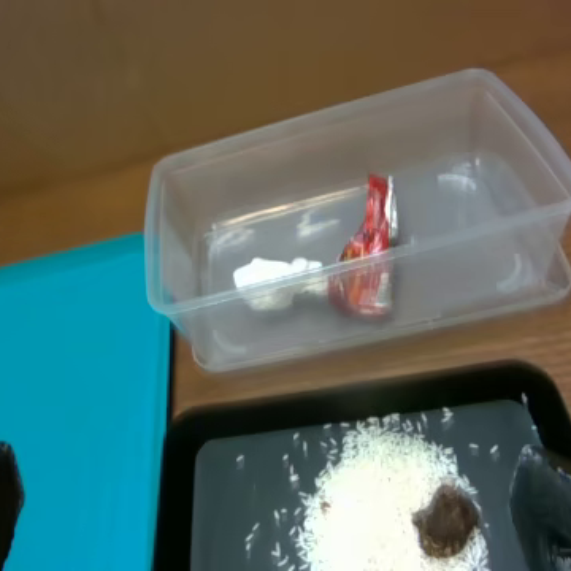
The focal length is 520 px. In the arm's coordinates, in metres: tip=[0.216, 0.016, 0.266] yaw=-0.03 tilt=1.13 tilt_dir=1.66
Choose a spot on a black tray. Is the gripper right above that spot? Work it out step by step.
Black tray: pixel (460, 389)
Spot straight below the gripper: below the picture
Offset right in the picture ≈ 0.079 m
Offset up in the picture ≈ 0.142 m
Picture right, in the arm's axes = (cos(yaw), sin(yaw)) = (cos(-0.03), sin(-0.03)) = (1.000, -0.030)
Picture up, in the arm's axes = (-sin(yaw), cos(yaw)) = (0.030, 1.000)
Move = offset right × picture right + offset up × picture up = 0.079 × (1.000, -0.030) + 0.142 × (0.030, 1.000) = (0.083, 0.140) m
Target = tip + move = (0.216, 0.016) + (0.083, 0.140) = (0.299, 0.156) m
Length of the move = √(0.083² + 0.140²) = 0.163 m
Lined up (within 0.02 m)? 0.163 ≥ 0.02, so no
